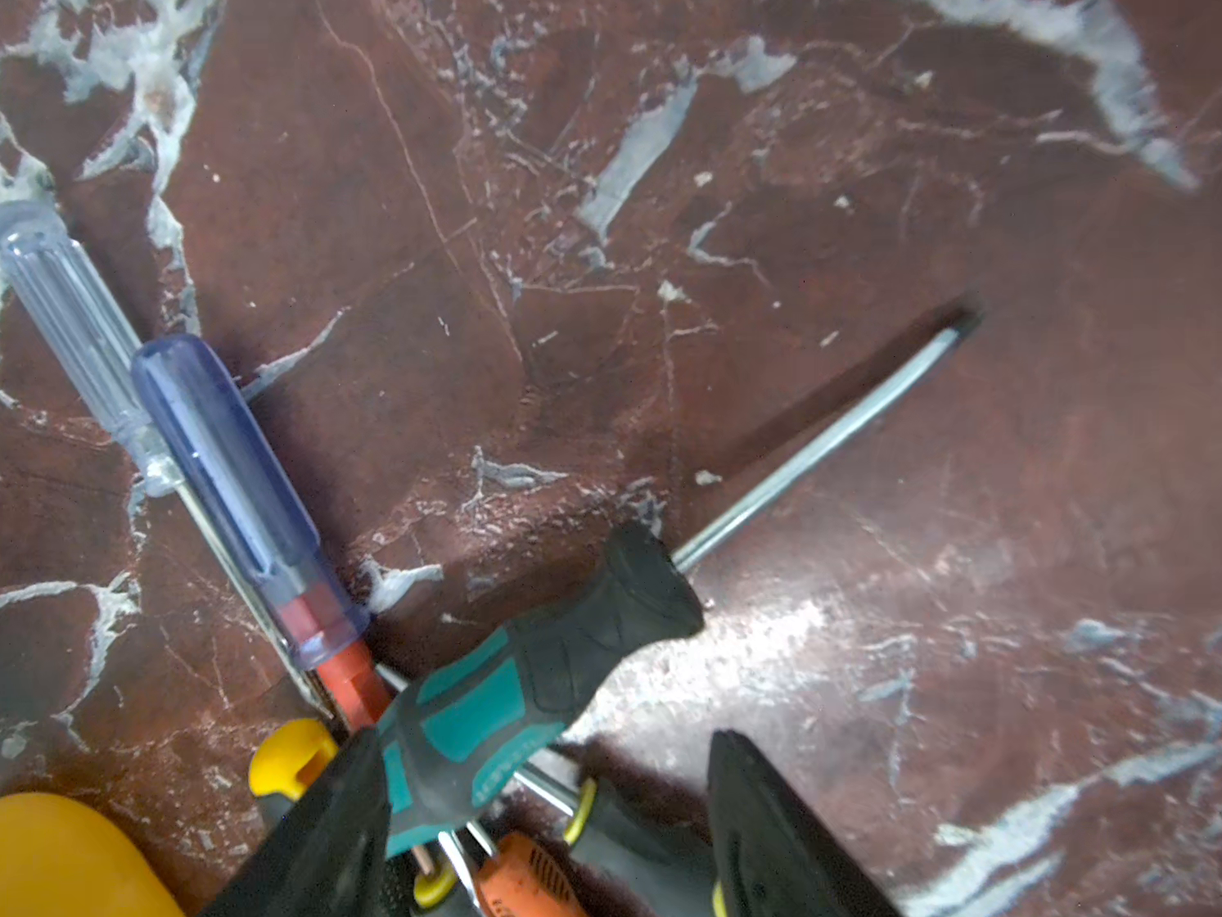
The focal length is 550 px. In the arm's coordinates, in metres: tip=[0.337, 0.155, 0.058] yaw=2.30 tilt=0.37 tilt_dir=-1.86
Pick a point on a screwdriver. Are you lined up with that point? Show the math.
Screwdriver: pixel (483, 712)
Spot straight below the gripper: (565, 696)
Error right in the picture ~ -0.017 m
Error up in the picture ~ -0.005 m
Picture right, in the arm's axes = (cos(yaw), sin(yaw)) = (cos(2.30), sin(2.30)) = (-0.666, 0.746)
Picture up, in the arm's axes = (-sin(yaw), cos(yaw)) = (-0.746, -0.666)
Move = error right * picture right + error up * picture up = -0.017 * (-0.666, 0.746) + (-0.005) * (-0.746, -0.666) = (0.015, -0.009) m
Goal = tip + move = (0.337, 0.155) + (0.015, -0.009) = (0.352, 0.146) m
Distance to move = sqrt(0.015**2 + (-0.009)**2) = 0.017 m
Lined up (within 0.02 m)? 0.017 < 0.02, so yes
